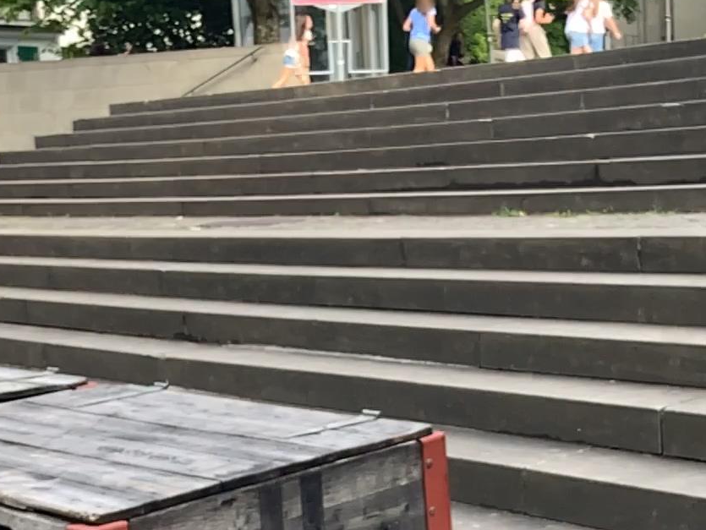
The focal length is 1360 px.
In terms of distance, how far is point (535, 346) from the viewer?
16.2 feet

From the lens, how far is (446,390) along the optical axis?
190 inches

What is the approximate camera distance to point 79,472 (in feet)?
8.16

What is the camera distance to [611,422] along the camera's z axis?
4.24 metres

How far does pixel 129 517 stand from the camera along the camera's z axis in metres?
2.28
